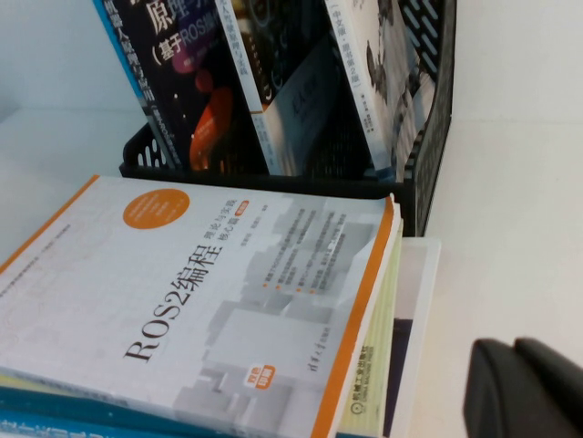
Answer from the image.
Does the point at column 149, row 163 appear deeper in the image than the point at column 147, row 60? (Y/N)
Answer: Y
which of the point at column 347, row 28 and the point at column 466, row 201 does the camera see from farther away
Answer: The point at column 466, row 201
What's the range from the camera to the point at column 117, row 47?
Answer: 0.425 metres
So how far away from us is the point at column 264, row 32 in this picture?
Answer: 0.445 metres
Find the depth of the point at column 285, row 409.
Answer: 0.274 metres
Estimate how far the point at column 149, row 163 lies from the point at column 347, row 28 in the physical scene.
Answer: 0.218 metres
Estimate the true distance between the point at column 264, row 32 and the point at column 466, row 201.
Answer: 0.235 metres
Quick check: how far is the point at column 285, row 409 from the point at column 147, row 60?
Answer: 0.292 metres
